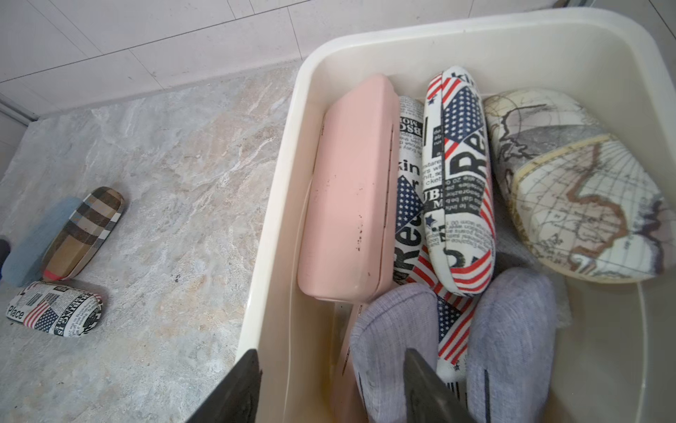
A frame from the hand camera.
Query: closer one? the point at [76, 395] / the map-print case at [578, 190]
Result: map-print case at [578, 190]
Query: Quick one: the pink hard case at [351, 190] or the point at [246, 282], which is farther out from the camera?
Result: point at [246, 282]
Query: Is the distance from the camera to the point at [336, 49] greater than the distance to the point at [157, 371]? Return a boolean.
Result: false
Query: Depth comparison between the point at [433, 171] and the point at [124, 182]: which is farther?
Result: point at [124, 182]
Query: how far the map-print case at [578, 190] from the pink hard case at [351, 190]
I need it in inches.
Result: 4.9
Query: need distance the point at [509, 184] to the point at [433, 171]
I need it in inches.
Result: 1.9
